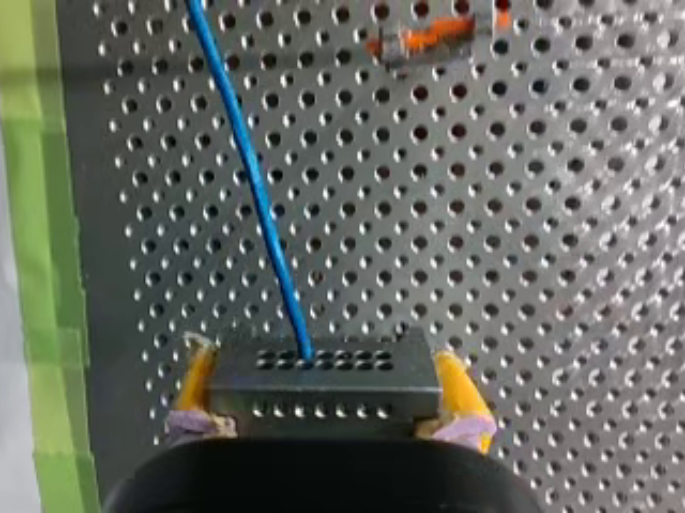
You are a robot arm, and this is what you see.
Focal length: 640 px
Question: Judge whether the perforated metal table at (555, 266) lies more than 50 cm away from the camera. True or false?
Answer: False

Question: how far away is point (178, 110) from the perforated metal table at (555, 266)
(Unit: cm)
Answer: Roughly 22.6 cm in a straight line.

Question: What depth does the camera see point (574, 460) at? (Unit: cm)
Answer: About 39.3 cm.

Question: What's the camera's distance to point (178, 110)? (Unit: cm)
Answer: About 35.7 cm from the camera.

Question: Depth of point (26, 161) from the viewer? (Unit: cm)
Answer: 37.4 cm, roughly.

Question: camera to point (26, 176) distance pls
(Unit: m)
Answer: The depth is 0.376 m.

